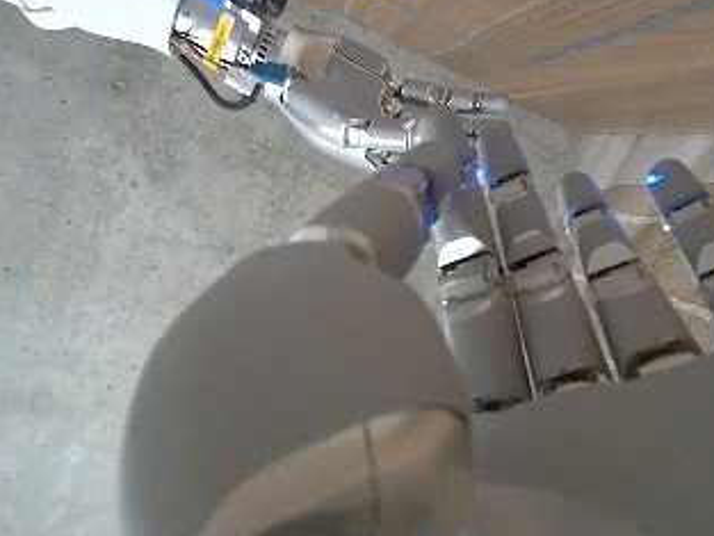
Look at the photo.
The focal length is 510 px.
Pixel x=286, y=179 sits 1083 mm from the camera.
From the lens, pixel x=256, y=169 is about 1073 mm away.
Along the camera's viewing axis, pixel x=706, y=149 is 626 mm out.
